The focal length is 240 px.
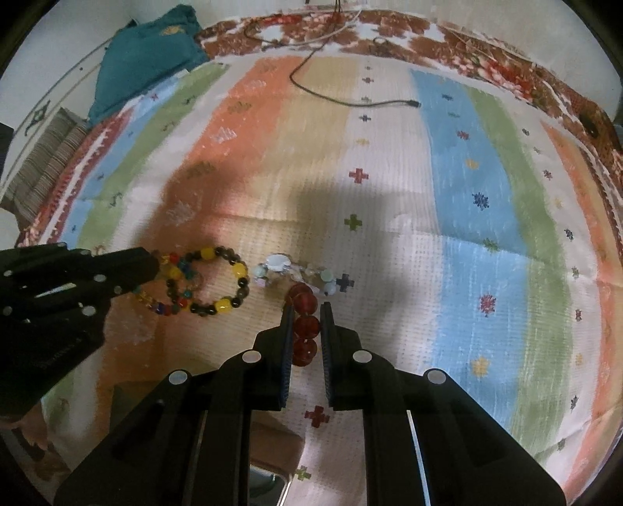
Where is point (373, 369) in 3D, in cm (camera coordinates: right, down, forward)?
(2.1, 3.8, 7.2)

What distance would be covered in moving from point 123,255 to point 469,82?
623 millimetres

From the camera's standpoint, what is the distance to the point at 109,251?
0.229m

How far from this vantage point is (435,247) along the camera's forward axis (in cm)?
19.5

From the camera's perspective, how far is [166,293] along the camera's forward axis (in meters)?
0.201

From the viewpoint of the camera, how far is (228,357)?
179 mm

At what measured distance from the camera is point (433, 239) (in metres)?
0.198

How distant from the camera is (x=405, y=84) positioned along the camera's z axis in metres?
0.309

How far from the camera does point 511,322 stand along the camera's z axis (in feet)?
0.531

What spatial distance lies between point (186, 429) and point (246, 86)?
451mm

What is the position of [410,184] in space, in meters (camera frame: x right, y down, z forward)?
(0.104, -0.073, 0.226)

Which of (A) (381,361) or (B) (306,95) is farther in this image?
(B) (306,95)

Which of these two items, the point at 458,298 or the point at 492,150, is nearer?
the point at 458,298

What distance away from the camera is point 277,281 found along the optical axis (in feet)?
0.666

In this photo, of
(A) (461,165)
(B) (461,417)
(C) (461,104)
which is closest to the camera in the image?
(B) (461,417)

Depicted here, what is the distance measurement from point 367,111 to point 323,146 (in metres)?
0.097

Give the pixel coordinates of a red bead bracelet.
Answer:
(306, 327)

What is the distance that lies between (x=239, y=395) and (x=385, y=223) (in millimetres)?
189
